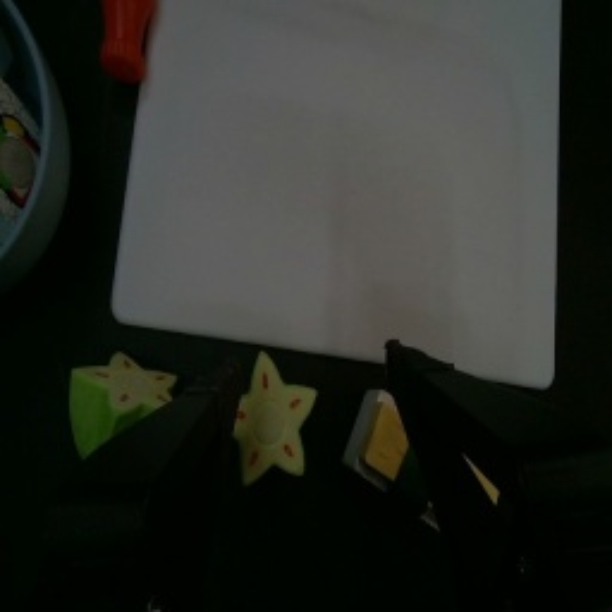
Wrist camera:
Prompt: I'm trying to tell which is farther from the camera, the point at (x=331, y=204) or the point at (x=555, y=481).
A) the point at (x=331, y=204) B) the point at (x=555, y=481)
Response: A

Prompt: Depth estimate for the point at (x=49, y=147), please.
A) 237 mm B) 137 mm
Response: B

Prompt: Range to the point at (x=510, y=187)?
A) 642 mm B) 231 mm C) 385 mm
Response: B

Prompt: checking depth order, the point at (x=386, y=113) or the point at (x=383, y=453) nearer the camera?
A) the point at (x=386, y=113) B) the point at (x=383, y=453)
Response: B

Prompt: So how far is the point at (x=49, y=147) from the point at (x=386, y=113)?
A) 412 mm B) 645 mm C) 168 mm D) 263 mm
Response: C

